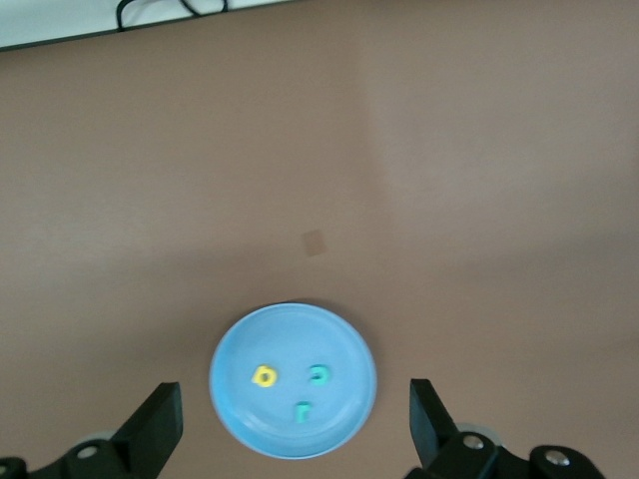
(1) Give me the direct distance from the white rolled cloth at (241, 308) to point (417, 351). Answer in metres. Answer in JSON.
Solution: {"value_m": null}
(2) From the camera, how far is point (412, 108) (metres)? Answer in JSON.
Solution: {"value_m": 0.458}
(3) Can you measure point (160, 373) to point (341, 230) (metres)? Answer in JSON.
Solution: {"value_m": 0.295}
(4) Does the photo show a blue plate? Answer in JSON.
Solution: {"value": true}
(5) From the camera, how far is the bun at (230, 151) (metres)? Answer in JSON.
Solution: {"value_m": null}
